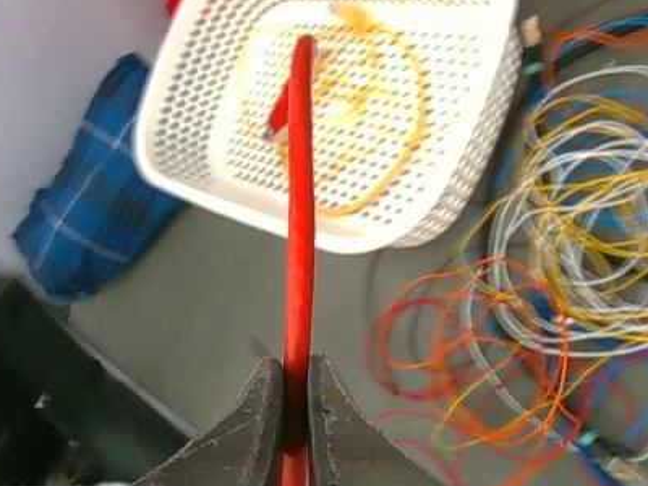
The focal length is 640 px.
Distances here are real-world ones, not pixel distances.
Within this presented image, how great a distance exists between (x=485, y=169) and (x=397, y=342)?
0.148 meters

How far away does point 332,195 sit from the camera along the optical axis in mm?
561

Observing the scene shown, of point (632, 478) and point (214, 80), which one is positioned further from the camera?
point (214, 80)

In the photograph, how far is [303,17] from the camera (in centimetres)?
64.2

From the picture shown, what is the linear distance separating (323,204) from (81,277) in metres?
0.301

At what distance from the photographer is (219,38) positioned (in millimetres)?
664

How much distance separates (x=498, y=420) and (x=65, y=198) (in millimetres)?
512

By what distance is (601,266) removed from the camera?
41.1 centimetres

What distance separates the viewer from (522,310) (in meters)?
0.439

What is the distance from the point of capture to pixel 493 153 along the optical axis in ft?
1.584

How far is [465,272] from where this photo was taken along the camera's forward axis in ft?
1.558

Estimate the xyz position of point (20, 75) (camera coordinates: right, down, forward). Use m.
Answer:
(-0.349, -0.192, 0.732)

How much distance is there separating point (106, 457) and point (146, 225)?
1.591ft

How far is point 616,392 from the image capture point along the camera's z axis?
1.287ft

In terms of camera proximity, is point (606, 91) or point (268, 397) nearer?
point (268, 397)

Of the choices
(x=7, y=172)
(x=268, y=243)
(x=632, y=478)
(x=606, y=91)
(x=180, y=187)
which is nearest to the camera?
(x=632, y=478)

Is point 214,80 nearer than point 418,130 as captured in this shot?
No

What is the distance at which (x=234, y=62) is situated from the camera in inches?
26.72

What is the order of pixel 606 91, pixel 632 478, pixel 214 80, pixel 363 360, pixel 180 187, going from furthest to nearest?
pixel 214 80
pixel 180 187
pixel 363 360
pixel 606 91
pixel 632 478

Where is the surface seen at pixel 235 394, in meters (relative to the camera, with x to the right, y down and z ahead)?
(-0.082, 0.140, 0.578)

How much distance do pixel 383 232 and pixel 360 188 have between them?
0.126 meters

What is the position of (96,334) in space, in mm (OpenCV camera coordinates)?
(-265, 106, 727)

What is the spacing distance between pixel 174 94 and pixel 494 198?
34.5 cm
